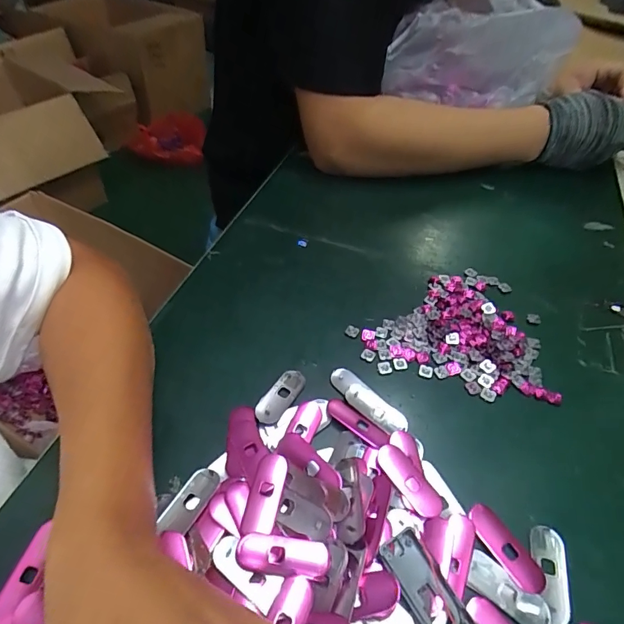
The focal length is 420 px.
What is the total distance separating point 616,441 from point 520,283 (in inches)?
6.16

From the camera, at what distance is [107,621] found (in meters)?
0.14

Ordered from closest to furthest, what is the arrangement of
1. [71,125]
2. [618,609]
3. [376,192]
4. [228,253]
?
[618,609] → [228,253] → [376,192] → [71,125]

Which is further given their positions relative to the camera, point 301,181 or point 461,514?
point 301,181

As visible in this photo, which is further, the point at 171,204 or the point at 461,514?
the point at 171,204

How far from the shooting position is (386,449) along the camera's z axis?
0.28 meters

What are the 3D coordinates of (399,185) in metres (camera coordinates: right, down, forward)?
(0.103, -0.147, 0.493)

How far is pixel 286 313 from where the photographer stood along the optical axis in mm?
368

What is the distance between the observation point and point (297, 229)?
43.4 centimetres

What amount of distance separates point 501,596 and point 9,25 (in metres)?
2.60

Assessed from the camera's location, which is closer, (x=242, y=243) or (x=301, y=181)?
(x=242, y=243)

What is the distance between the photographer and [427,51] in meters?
0.52

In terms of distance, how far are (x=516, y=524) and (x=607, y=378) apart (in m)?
0.15

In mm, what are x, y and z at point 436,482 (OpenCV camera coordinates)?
(80, 109, 271)

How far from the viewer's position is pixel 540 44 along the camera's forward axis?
548 mm

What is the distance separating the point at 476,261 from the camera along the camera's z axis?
42.4 cm

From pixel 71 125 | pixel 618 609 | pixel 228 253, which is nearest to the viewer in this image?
pixel 618 609

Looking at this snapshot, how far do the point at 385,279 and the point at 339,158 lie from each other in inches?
6.88

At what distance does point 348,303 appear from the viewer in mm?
375

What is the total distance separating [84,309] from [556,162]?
1.783 ft

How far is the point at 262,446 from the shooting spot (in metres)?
0.27

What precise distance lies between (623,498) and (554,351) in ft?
0.38

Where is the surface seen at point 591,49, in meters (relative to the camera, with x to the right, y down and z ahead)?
(0.493, -0.463, 0.746)
